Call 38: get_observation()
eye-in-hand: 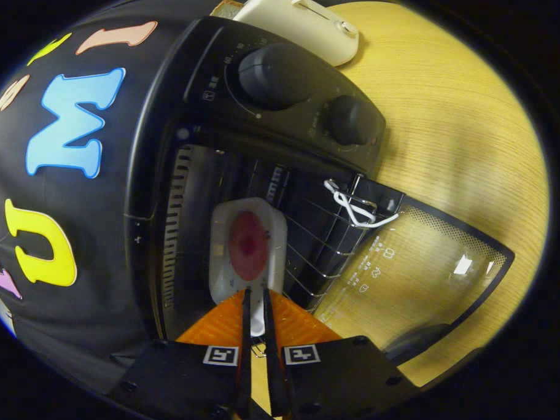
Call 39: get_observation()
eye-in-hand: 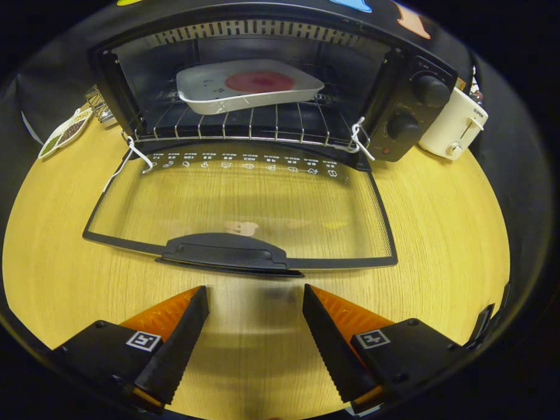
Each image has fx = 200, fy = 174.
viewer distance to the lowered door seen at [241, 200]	16.9 centimetres
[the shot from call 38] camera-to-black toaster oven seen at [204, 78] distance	6.1 centimetres
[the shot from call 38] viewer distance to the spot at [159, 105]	5.7 centimetres
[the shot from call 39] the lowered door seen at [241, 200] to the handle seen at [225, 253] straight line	6.0 centimetres
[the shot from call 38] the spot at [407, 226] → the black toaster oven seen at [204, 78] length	17.7 centimetres
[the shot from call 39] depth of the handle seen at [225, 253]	12.8 centimetres
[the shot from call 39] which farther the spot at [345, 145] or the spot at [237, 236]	the spot at [345, 145]
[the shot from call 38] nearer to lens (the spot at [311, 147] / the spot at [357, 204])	the spot at [311, 147]
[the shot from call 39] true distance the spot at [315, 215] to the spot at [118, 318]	21.2 centimetres
